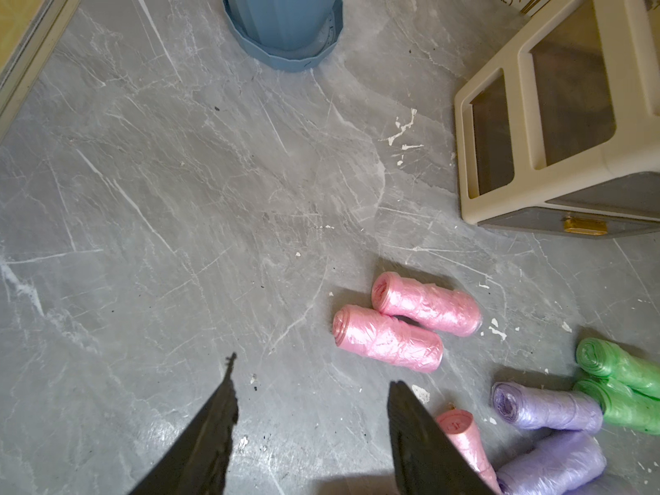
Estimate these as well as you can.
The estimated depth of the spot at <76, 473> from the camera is 203 mm.
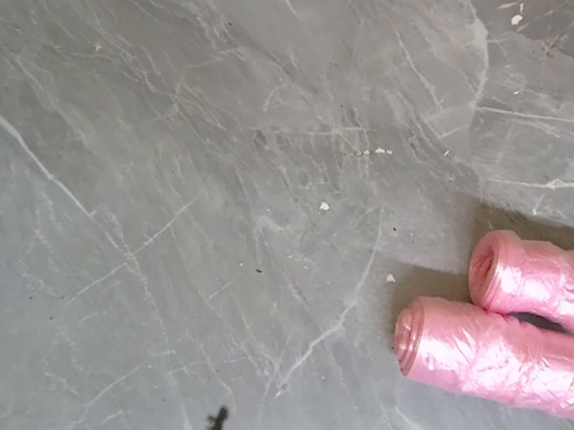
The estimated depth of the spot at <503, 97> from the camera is 286 mm.
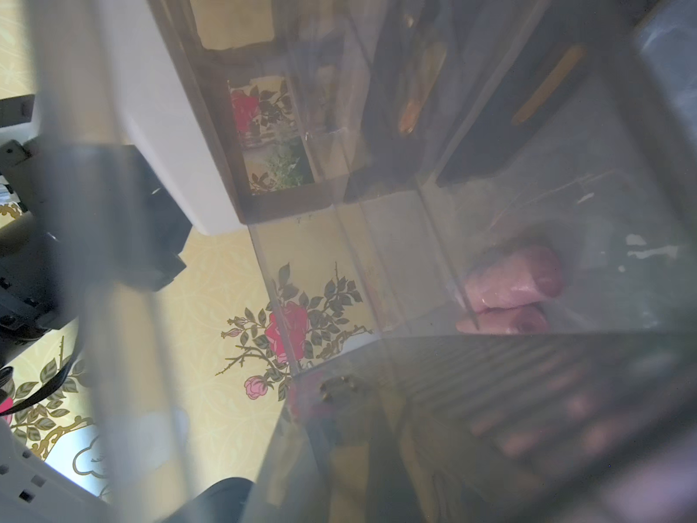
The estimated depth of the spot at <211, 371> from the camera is 643 mm.
